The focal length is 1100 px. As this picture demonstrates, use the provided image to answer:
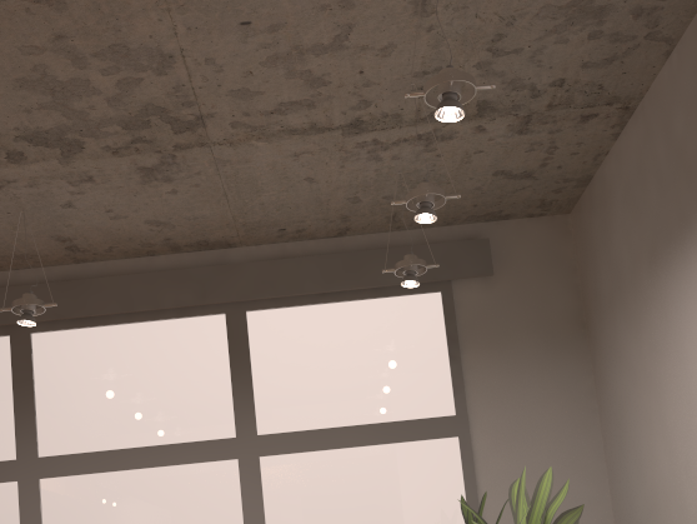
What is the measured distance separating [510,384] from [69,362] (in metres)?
2.06

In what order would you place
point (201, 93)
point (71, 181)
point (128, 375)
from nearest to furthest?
point (201, 93) → point (71, 181) → point (128, 375)

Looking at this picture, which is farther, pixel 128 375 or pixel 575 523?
pixel 128 375

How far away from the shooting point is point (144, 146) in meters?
4.01

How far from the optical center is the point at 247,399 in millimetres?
5060

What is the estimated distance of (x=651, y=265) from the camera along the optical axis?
13.5ft

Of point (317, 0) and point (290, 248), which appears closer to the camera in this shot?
point (317, 0)

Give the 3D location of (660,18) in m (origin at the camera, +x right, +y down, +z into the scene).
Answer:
(0.95, -0.74, 3.50)

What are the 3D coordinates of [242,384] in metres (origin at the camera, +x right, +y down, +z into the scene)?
(-0.49, 0.57, 5.08)

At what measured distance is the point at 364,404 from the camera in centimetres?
506

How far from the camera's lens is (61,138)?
386cm

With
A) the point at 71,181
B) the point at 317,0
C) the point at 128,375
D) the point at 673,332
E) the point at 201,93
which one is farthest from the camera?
the point at 128,375

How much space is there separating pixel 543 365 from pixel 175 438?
1.74 meters

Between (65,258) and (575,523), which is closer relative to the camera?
(575,523)

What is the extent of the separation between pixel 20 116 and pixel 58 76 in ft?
1.03

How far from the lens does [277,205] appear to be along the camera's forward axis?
4.77 meters

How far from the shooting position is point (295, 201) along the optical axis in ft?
15.6

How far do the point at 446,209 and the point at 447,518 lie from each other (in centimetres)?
140

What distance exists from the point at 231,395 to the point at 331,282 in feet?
2.32

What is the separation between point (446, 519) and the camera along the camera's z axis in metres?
4.92

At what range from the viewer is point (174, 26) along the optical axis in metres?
3.22

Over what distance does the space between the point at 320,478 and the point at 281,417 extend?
1.10 ft

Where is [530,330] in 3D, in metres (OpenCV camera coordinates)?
(0.85, 0.32, 5.17)
